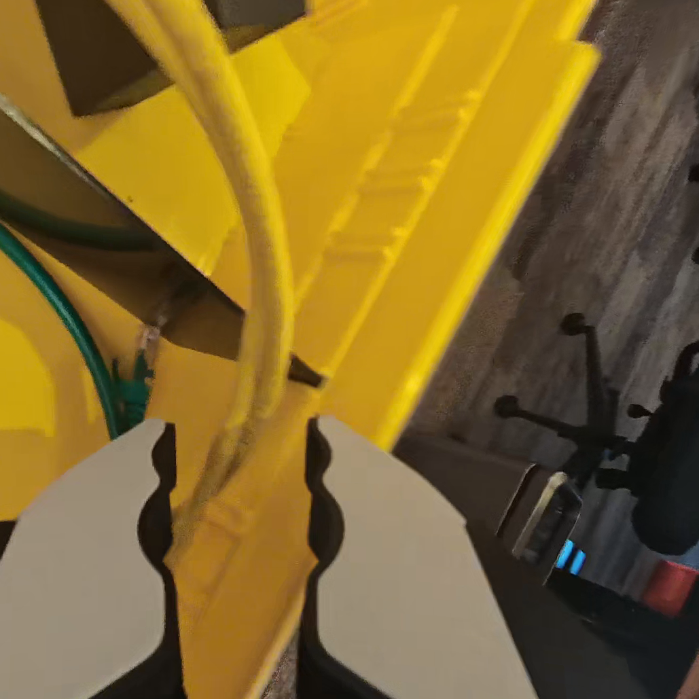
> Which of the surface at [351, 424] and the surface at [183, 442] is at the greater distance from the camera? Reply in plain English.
The surface at [183, 442] is the farther one.
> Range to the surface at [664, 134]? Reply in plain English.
About 2.23 m from the camera.
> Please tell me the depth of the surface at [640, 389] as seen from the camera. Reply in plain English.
Estimated at 2.58 m.
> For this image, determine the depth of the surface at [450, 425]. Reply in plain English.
I'd say 1.60 m.
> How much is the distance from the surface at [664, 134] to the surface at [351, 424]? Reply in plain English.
Just about 2.40 m.
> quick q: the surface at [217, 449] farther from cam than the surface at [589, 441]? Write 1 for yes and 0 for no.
0
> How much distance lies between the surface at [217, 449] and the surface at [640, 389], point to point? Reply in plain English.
Around 2.73 m.
